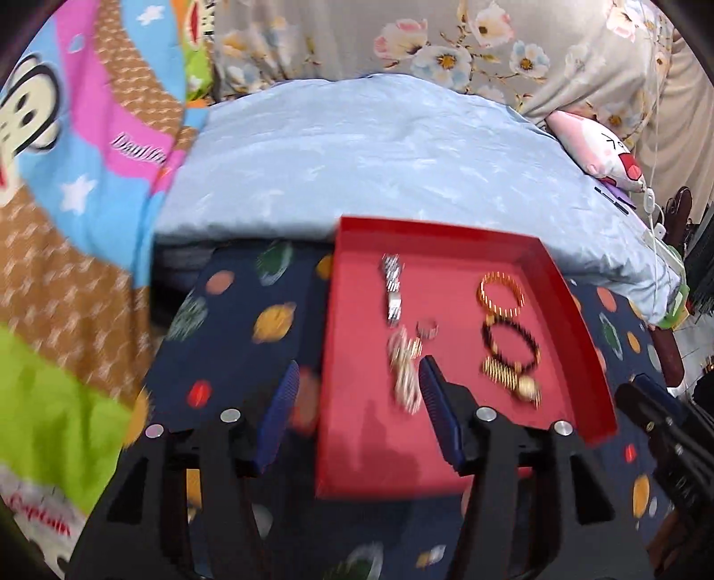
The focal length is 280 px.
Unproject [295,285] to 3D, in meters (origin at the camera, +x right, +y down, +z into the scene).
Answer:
(-0.062, -0.004, 0.271)

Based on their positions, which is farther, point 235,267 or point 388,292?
point 235,267

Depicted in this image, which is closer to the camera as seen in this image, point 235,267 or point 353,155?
point 235,267

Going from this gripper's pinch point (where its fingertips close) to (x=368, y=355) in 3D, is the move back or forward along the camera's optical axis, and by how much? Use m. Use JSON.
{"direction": "forward", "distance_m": 0.094}

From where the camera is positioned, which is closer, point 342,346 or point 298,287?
point 342,346

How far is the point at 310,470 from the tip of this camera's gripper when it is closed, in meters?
0.102

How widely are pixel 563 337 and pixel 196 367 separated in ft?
1.171

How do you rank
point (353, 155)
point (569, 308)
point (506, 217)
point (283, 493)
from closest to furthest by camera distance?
point (283, 493)
point (569, 308)
point (506, 217)
point (353, 155)

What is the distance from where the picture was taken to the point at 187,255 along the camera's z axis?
319 mm

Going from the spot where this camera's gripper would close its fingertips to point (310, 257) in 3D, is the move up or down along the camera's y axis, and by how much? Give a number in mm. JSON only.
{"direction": "up", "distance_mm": 70}

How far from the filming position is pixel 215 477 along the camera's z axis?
0.048m

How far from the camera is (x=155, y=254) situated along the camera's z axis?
29.1cm

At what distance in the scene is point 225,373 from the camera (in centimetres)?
20.5

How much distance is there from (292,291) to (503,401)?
0.223 meters

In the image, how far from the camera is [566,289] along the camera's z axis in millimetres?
225

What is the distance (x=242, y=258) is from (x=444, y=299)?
8.92 inches

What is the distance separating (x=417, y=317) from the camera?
0.253 meters

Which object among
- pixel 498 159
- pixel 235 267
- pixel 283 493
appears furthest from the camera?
pixel 498 159

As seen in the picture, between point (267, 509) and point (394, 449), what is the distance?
0.103 m

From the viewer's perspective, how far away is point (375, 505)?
0.146 m

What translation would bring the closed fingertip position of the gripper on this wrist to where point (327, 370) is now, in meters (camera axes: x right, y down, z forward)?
(-0.018, 0.016, 0.038)

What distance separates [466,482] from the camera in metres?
0.156

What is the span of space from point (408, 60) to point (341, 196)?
810mm

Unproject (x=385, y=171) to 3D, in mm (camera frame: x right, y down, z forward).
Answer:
(39, -166, 358)

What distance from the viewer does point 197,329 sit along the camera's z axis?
231 millimetres

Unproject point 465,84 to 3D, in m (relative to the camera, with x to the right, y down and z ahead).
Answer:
(0.396, -0.756, 0.740)

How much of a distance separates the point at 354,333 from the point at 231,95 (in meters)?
1.024
